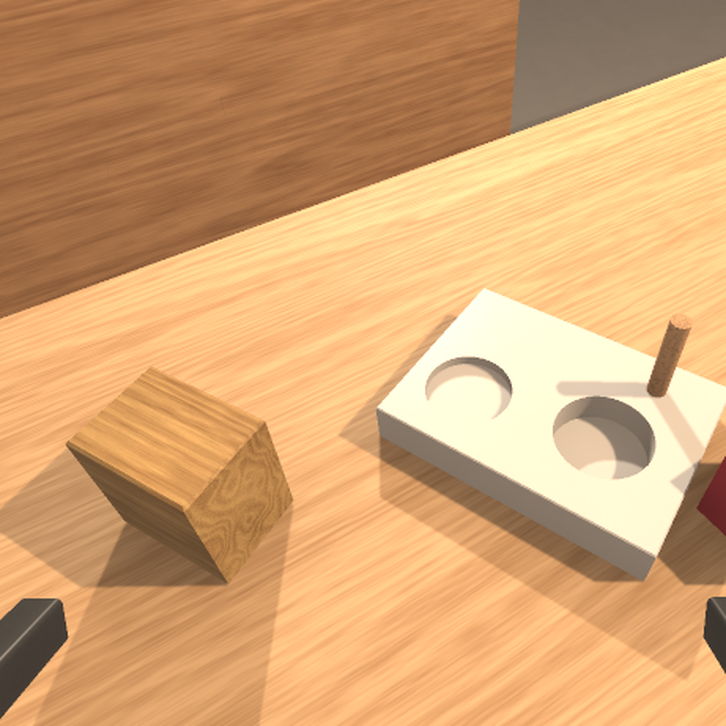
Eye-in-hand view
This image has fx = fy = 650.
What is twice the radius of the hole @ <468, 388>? 32 millimetres
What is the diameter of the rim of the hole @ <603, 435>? 35 millimetres
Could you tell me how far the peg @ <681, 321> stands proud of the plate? 35 millimetres
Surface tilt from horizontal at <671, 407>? 0 deg
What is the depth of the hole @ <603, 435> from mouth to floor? 12 millimetres
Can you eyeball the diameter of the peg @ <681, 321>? 7 millimetres
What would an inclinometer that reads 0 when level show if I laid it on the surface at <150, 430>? 0 deg
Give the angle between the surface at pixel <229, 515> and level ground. 90 deg
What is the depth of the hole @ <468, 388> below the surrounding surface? 4 millimetres
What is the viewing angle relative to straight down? 42 deg
